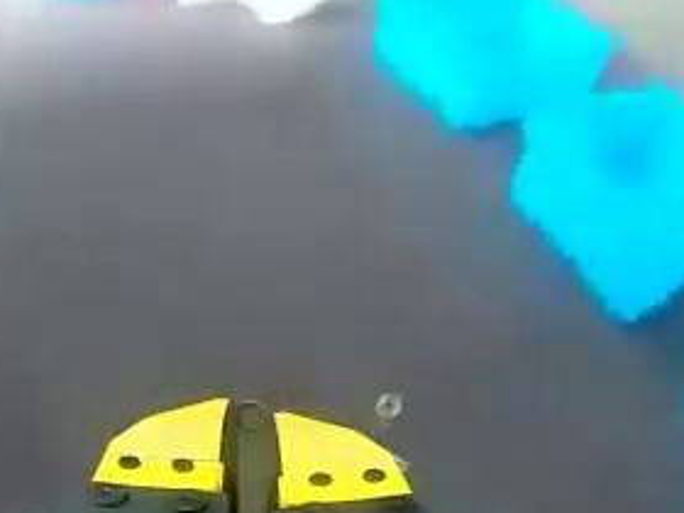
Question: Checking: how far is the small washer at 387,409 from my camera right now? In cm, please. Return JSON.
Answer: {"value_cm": 19.7}

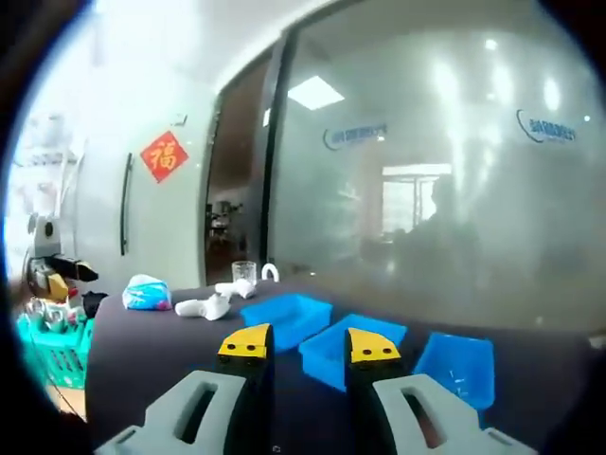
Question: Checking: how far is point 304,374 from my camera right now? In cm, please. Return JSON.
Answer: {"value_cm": 25.3}

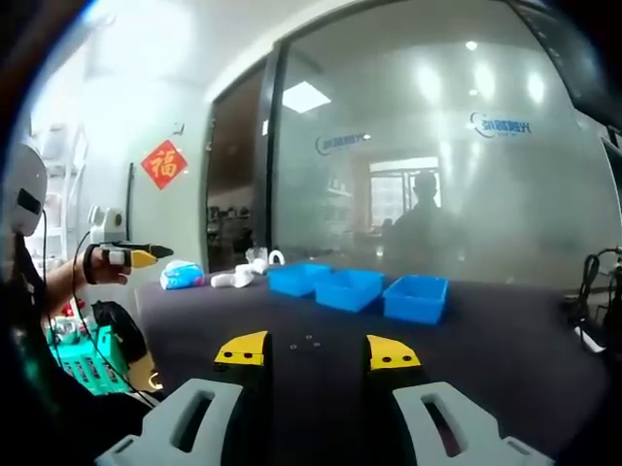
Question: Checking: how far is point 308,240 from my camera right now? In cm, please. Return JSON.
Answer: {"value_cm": 93.0}

